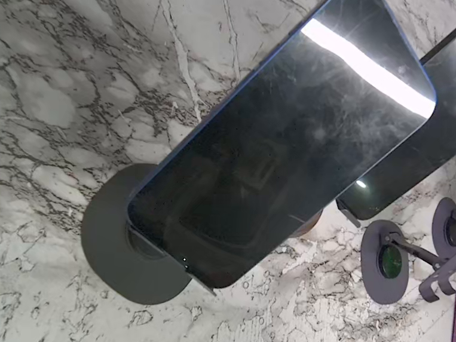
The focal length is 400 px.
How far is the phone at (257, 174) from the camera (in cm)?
17.3
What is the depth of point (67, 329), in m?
0.224
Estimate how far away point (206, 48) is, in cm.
29.8
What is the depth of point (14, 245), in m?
0.212
